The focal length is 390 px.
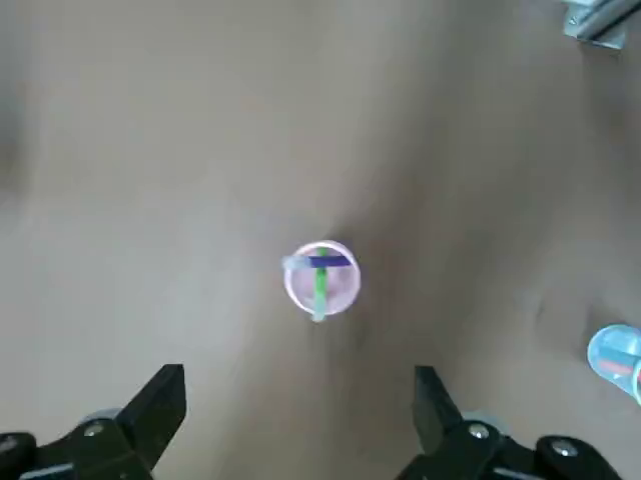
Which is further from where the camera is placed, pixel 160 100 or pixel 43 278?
pixel 43 278

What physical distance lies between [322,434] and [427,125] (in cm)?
48.9

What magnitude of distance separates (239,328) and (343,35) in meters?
0.46

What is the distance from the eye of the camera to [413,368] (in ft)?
1.90

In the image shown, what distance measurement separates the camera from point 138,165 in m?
0.58

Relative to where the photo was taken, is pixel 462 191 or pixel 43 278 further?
pixel 43 278

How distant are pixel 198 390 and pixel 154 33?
0.55m

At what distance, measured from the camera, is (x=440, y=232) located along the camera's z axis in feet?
1.83

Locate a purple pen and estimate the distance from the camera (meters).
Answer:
[329, 262], 0.522 meters

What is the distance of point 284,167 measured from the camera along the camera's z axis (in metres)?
0.57

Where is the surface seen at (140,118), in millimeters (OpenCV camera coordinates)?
(-272, -191, 578)

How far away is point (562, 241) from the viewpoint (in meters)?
0.55

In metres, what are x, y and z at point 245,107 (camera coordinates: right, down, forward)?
(-0.111, -0.202, 0.565)

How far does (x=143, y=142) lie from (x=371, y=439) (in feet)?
1.87

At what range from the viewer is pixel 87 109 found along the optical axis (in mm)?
583

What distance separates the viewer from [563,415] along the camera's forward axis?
56.9 centimetres

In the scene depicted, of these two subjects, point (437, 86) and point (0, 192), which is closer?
point (437, 86)

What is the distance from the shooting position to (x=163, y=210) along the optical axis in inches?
23.16
